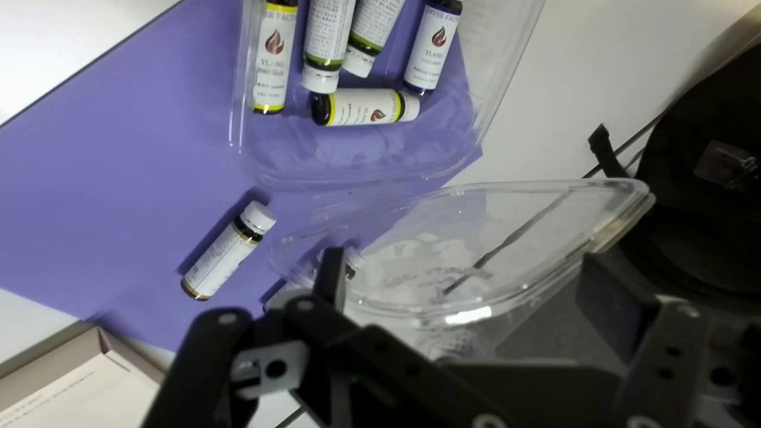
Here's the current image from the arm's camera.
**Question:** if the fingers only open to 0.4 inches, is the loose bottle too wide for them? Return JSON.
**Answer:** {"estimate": true}

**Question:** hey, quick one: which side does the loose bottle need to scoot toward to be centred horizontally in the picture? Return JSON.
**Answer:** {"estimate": "right"}

